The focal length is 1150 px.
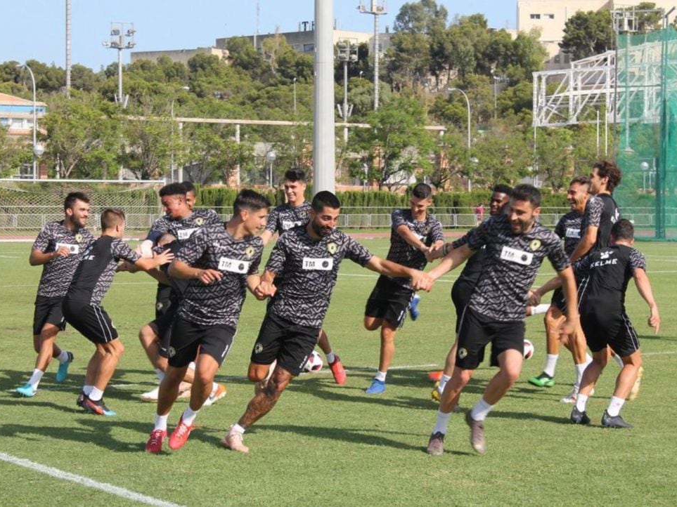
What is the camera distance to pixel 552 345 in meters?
12.1

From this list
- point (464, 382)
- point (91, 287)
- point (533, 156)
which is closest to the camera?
point (464, 382)

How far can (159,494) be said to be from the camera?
7286 millimetres

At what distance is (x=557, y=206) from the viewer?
69.1m

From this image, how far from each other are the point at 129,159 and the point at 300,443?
2304 inches

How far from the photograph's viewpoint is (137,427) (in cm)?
959

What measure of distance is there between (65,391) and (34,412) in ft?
4.15

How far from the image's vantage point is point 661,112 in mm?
44871

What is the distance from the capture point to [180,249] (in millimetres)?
8552

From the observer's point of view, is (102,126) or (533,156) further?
(533,156)

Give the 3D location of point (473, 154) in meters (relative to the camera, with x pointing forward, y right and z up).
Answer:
(75.59, 8.84, 6.47)

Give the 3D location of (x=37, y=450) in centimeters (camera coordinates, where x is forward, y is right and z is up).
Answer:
(861, -225, -148)

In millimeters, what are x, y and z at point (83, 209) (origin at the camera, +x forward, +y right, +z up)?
(11180, -2480, 427)

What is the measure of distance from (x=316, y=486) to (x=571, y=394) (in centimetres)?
445

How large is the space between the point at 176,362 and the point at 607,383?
18.2 feet

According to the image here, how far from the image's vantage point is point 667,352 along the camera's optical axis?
14.8 metres

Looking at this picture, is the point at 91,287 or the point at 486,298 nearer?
the point at 486,298

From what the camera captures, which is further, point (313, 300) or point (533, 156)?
point (533, 156)

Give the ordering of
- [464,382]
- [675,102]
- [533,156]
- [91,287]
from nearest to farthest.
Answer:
[464,382]
[91,287]
[675,102]
[533,156]

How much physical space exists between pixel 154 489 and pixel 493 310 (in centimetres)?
286

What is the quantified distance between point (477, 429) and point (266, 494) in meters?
1.91

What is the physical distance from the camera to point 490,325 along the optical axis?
864 cm

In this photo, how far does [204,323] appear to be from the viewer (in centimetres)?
848
